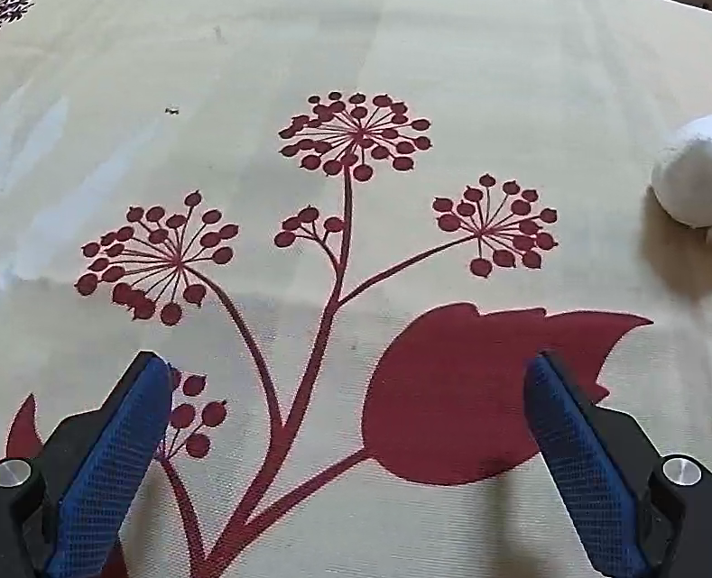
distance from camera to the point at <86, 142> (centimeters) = 20.6
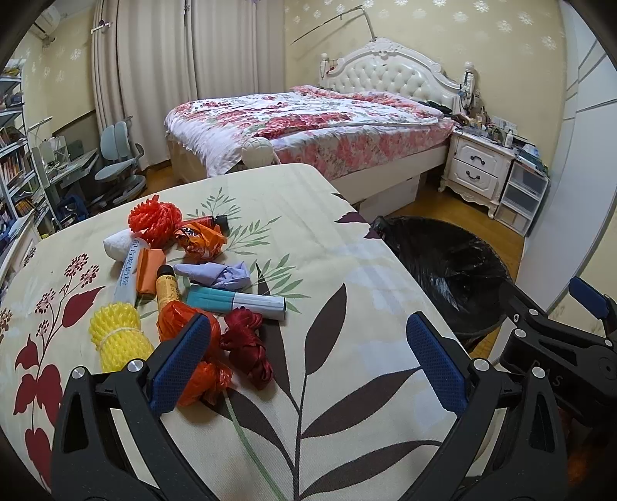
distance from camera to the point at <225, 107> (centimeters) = 149.9
